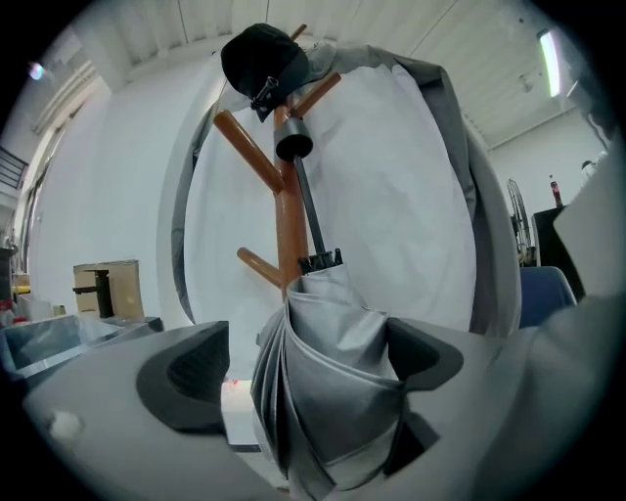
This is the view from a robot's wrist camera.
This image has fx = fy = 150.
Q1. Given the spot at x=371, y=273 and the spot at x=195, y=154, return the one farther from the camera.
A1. The spot at x=195, y=154.

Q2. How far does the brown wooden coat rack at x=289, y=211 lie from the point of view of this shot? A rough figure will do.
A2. 15 cm.

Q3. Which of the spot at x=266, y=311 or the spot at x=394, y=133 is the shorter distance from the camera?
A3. The spot at x=394, y=133.

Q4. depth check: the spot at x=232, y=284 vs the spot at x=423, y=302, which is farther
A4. The spot at x=232, y=284.

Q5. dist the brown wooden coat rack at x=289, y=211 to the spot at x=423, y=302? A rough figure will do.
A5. 17 cm.

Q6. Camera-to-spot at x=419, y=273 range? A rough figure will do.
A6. 13 cm.

